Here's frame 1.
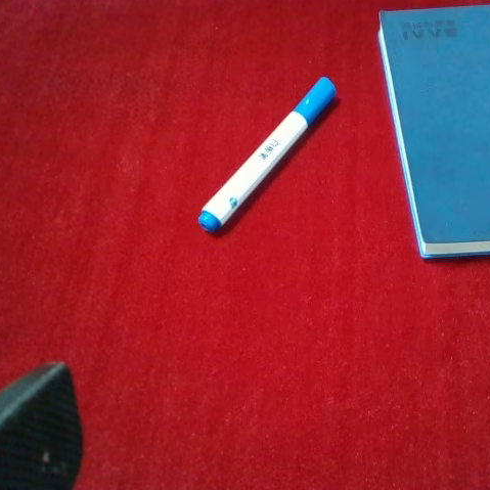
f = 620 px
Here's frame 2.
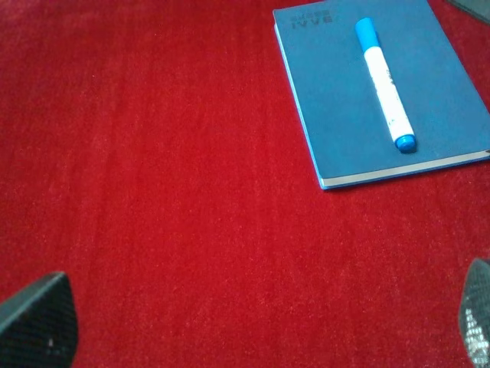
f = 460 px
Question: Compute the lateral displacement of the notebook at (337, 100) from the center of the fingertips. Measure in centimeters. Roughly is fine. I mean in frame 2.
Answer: right 8 centimetres

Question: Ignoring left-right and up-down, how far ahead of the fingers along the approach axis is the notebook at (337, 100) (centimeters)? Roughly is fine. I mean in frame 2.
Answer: approx. 31 centimetres

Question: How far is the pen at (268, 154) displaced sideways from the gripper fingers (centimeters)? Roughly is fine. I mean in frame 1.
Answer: left 3 centimetres

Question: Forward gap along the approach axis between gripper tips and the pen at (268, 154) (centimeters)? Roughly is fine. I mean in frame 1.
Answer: approx. 30 centimetres

